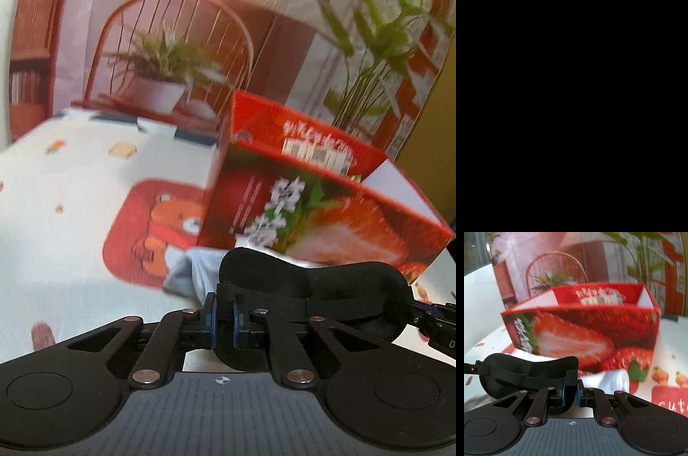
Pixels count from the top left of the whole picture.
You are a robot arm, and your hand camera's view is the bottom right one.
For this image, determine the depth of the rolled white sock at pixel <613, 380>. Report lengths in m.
0.163

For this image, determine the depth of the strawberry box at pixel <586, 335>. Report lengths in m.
0.195

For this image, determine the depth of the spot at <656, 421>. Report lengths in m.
0.047

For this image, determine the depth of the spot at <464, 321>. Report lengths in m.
0.843

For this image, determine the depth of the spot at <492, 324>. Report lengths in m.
1.086

